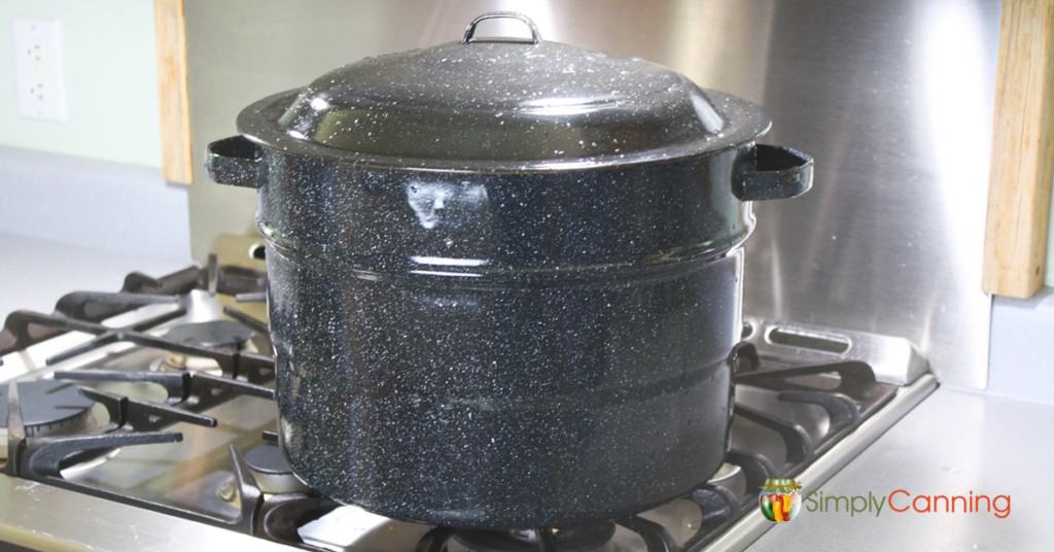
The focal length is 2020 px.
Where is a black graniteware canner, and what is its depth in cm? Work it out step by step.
Pixel: (506, 274)
Endpoints: (270, 279), (742, 270)
Apparent span = sqrt((742 - 270)**2 + (279 - 270)**2) = 472 px
Physical span ~ 32.8 cm
Depth = focal length * physical span / apparent span = 2020 * 32.8 / 472 = 140.4 cm
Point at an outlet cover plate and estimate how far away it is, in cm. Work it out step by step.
Pixel: (39, 70)
Endpoints: (35, 19), (44, 119)
Apparent span = sqrt((44 - 35)**2 + (119 - 19)**2) = 100 px
Physical span ~ 11.2 cm
Depth = focal length * physical span / apparent span = 2020 * 11.2 / 100 = 226.2 cm
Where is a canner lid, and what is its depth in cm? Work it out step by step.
Pixel: (499, 110)
Endpoints: (247, 110), (757, 110)
Apparent span = 757 - 247 = 510 px
Physical span ~ 35.5 cm
Depth = focal length * physical span / apparent span = 2020 * 35.5 / 510 = 140.6 cm
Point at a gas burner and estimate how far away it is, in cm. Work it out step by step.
Pixel: (211, 335)
Endpoints: (165, 334), (252, 335)
Apparent span = sqrt((252 - 165)**2 + (335 - 334)**2) = 87 px
Physical span ~ 8.1 cm
Depth = focal length * physical span / apparent span = 2020 * 8.1 / 87 = 188.1 cm
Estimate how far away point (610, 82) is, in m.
1.427
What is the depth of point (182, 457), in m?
1.648
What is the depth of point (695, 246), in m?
1.408
